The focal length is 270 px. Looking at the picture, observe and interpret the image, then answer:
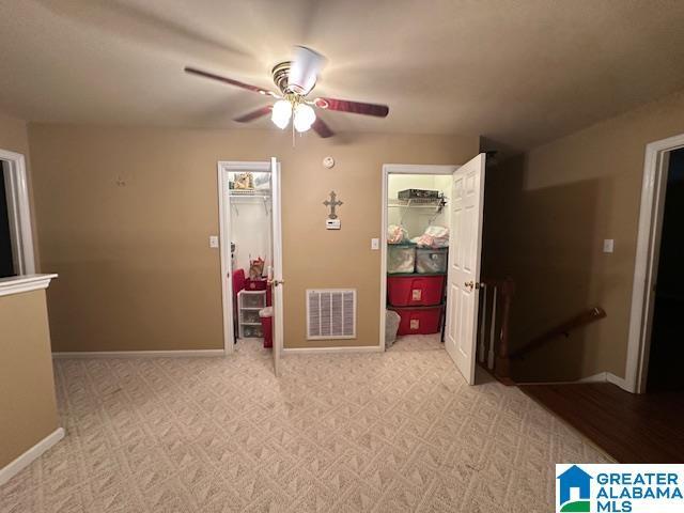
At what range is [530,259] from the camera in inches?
130

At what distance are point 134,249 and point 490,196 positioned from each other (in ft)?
15.3

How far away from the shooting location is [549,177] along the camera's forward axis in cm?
300

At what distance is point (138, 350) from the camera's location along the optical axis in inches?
108

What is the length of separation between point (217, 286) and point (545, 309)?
11.9 ft

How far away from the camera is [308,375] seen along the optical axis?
2422 millimetres

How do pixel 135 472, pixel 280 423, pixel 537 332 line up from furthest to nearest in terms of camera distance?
pixel 537 332 > pixel 280 423 > pixel 135 472

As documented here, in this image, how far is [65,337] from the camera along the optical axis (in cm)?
269

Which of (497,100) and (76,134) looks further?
(76,134)

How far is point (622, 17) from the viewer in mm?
1211

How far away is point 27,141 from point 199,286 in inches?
78.7

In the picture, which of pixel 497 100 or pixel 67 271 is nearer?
pixel 497 100

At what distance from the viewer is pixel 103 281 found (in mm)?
2654

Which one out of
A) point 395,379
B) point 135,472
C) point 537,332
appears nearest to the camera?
point 135,472

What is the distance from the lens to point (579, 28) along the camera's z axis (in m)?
1.28

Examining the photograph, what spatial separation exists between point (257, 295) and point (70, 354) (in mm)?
1869

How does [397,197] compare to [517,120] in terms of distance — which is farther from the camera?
[397,197]

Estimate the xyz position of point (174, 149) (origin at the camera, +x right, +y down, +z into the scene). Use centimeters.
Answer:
(-162, -104, 259)

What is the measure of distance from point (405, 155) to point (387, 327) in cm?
188

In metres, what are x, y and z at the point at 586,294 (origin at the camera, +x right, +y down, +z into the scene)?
(2.32, 0.36, 2.55)

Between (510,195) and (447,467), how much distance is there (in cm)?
346

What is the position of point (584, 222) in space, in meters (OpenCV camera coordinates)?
(2.33, -0.32, 2.57)

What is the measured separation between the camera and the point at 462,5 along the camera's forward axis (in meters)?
1.16
